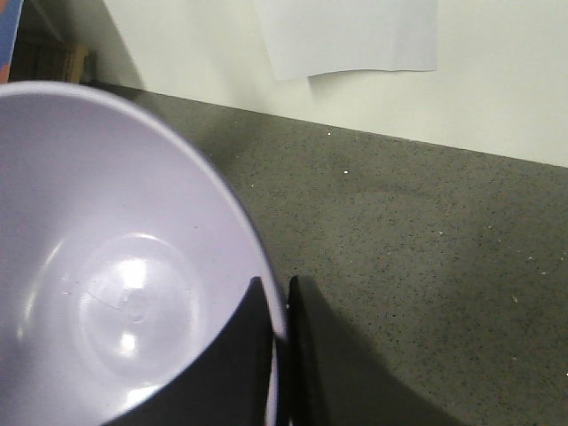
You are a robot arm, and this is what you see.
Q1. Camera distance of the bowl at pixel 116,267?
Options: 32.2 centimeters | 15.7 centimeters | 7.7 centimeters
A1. 15.7 centimeters

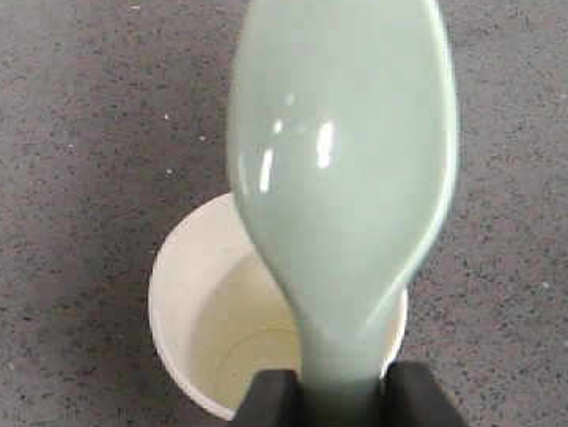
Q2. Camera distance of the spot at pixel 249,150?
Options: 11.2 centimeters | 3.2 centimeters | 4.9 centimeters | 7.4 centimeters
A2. 11.2 centimeters

